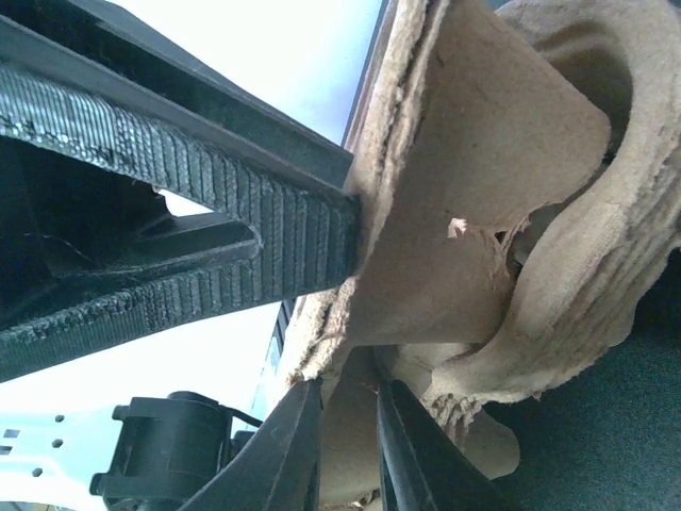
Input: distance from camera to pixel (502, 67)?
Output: 7 cm
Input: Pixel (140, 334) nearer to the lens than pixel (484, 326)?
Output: yes
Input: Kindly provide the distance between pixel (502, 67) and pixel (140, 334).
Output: 7 cm
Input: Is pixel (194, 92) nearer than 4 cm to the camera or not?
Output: no
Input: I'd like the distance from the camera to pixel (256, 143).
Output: 8 cm
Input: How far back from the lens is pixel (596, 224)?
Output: 7 cm
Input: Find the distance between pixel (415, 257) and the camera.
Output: 8 cm
